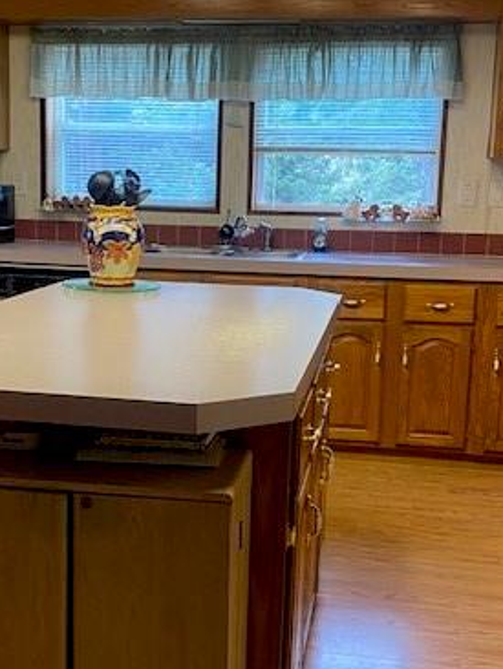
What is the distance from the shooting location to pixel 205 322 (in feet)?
8.26

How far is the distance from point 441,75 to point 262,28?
2.95 feet

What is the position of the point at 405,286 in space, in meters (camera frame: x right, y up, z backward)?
(0.68, 0.21, -4.55)

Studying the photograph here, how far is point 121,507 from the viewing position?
5.60 feet

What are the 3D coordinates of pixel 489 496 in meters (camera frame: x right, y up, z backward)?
(0.99, -0.68, -4.22)

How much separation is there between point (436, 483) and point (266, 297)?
161 centimetres

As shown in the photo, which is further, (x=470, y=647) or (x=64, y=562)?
(x=470, y=647)

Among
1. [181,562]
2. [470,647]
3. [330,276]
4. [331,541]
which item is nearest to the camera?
[181,562]

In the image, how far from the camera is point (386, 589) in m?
3.20

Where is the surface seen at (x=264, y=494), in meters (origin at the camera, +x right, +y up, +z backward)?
(0.03, -0.32, -2.02)

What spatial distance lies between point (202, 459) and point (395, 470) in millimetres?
2835

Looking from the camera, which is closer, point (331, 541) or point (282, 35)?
point (331, 541)

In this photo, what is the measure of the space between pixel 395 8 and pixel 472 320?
4.79 feet

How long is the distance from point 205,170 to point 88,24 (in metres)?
0.94

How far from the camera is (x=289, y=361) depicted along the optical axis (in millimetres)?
2010

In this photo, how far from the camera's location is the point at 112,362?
74.4 inches

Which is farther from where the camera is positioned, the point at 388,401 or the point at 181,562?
the point at 388,401

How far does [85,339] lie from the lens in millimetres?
2173

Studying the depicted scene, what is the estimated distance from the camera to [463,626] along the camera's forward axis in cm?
296

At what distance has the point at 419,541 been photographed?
365 cm

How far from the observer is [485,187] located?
5.05m

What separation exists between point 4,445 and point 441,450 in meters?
3.13

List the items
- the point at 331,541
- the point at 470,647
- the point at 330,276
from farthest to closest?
the point at 330,276 > the point at 331,541 > the point at 470,647
